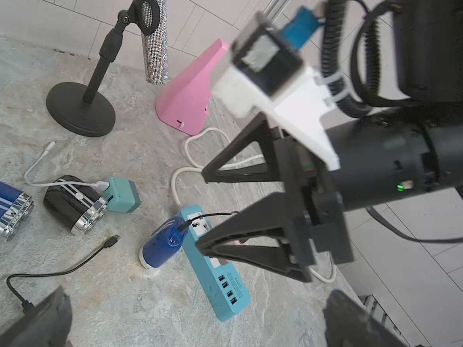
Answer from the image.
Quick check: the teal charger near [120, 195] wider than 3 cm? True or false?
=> True
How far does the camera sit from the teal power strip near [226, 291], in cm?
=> 38.2
